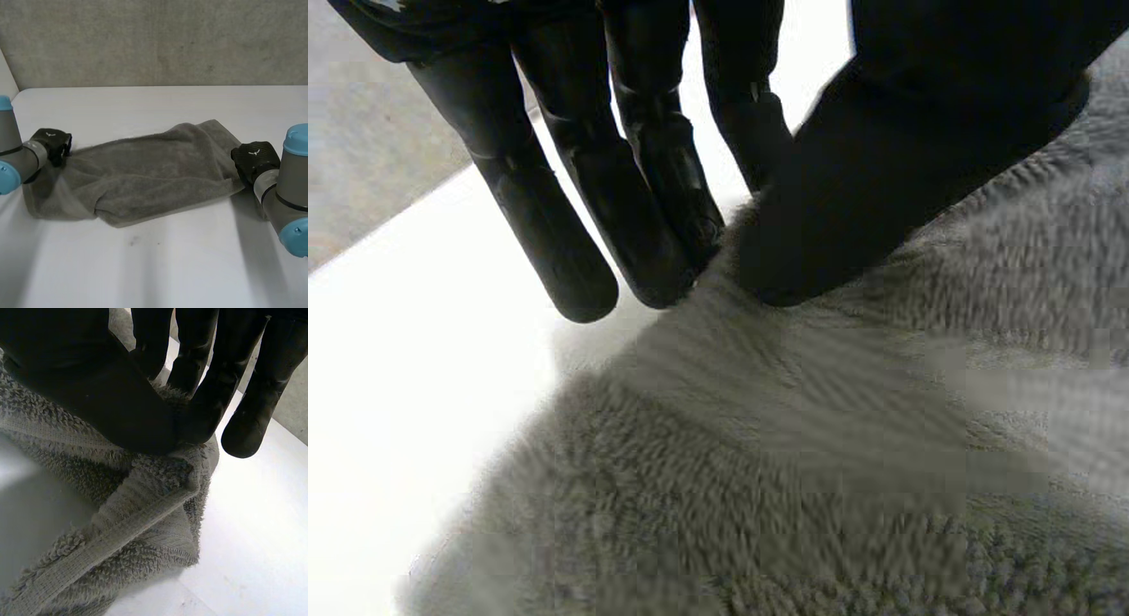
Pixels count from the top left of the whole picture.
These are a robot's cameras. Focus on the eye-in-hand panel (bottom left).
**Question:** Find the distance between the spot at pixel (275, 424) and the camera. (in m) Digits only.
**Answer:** 0.557

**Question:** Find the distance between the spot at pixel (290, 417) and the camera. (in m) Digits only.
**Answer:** 0.572

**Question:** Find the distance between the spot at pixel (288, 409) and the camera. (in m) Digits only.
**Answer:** 0.568

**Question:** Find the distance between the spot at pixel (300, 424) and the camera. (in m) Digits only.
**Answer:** 0.569

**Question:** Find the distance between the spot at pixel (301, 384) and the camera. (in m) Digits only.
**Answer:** 0.539

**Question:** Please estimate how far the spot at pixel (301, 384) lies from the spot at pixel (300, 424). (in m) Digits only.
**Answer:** 0.091

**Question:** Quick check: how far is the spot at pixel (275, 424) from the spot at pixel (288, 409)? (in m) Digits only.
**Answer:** 0.055

